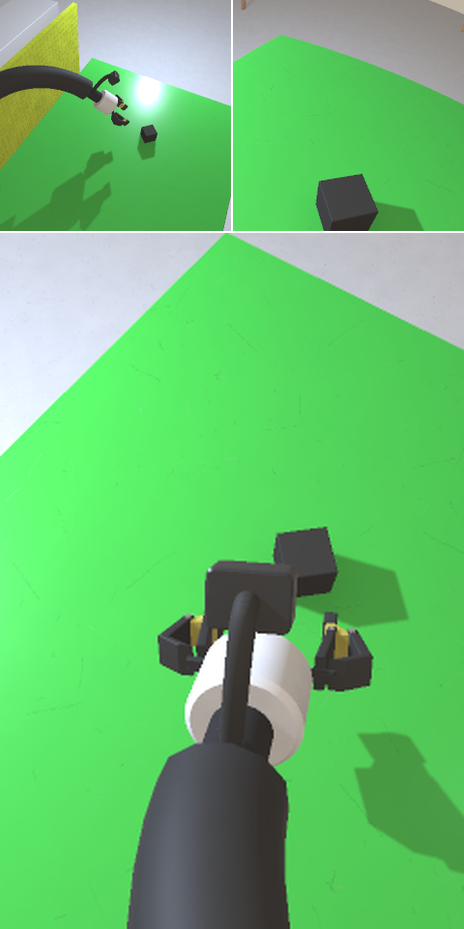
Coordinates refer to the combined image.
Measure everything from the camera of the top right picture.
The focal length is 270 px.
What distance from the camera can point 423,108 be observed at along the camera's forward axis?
1.578 ft

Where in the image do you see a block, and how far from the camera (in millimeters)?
[345, 206], 245 millimeters

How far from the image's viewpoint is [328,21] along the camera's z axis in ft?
7.883

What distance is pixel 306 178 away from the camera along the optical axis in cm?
31.9

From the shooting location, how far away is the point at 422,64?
204.2 centimetres

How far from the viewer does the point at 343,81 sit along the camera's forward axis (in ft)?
1.635

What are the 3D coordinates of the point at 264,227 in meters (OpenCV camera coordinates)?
(-0.092, 0.118, 0.260)

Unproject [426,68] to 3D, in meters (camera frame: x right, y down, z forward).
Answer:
(0.592, -0.375, 1.994)

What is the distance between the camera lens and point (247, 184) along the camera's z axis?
0.978 feet

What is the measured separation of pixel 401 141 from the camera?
0.401 metres

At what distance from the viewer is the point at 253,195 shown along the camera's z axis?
28.8 cm
